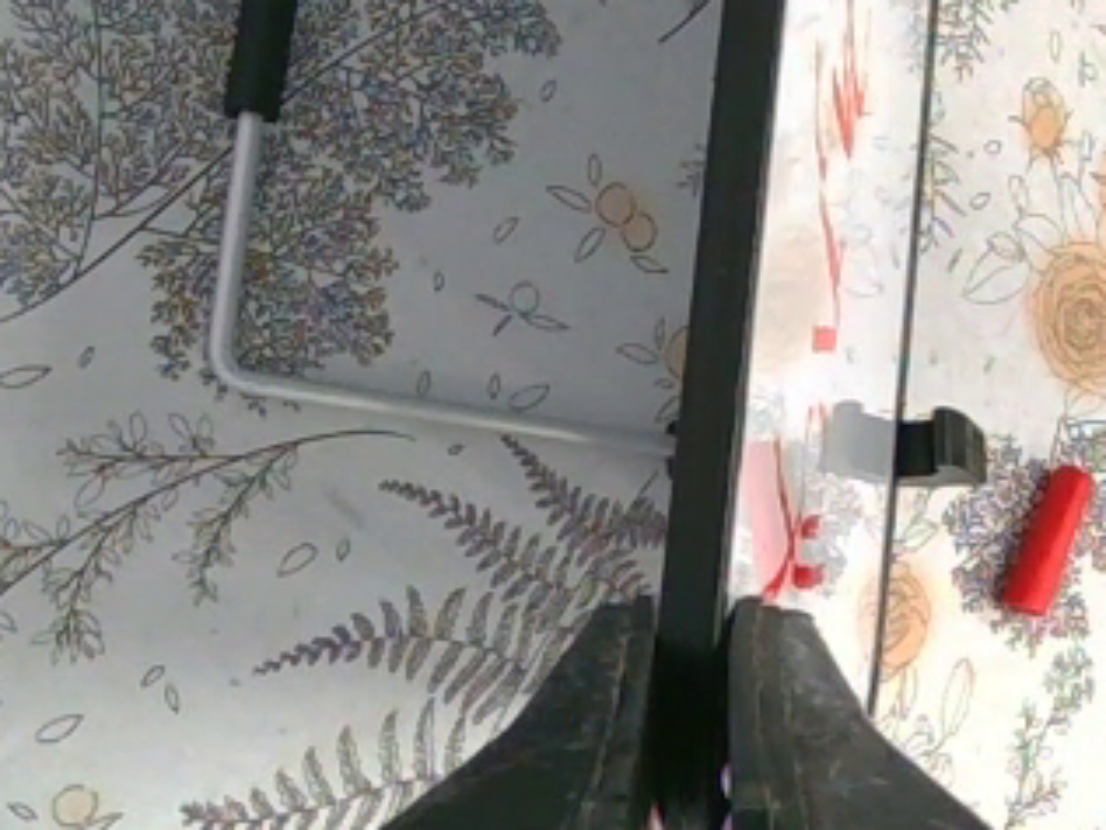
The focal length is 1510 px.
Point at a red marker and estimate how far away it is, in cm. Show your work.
Position in the image: (1069, 488)
Opposite edges: (1019, 612), (1081, 471)
Span in pixels = sqrt((1081 - 1019)^2 + (612 - 471)^2) = 154 px
True span: about 4.2 cm
Distance from the camera = focal length * true span / span in pixels = 1510 * 4.2 / 154 = 41.2 cm
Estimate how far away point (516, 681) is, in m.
0.313
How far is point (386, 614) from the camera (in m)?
0.299
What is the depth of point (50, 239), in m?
0.269
